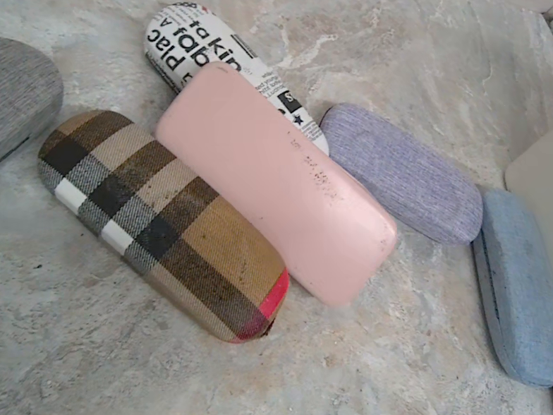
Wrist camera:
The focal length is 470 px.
farther target (the pink case located at (x=222, y=128), the light blue case located at (x=518, y=293)) = light blue case
length estimate for the plaid case located at (x=114, y=175) (millimetres) = 157
